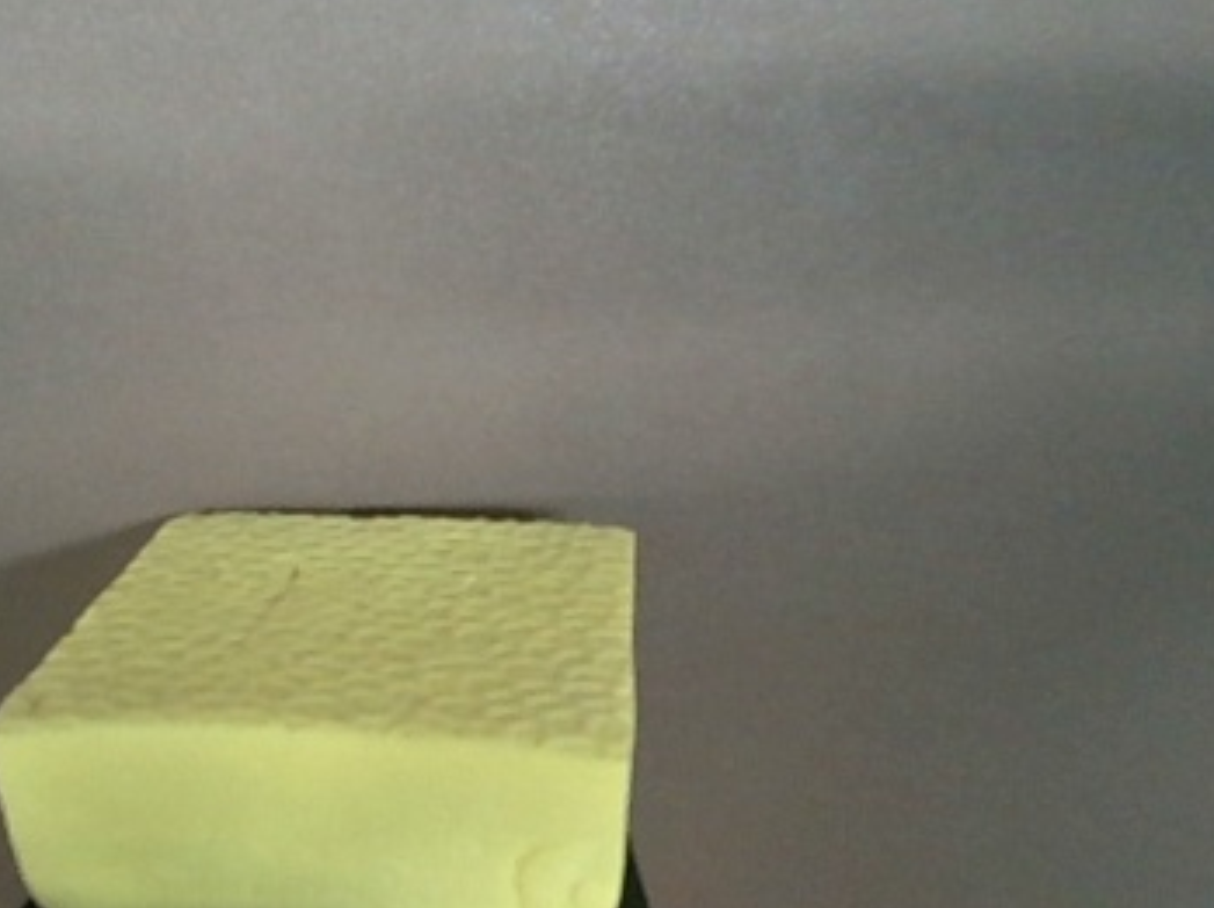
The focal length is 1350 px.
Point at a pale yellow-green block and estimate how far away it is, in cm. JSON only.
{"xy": [311, 777], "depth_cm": 11.6}
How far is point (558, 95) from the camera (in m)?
0.171
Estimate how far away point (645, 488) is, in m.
0.186
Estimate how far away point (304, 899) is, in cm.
12.0
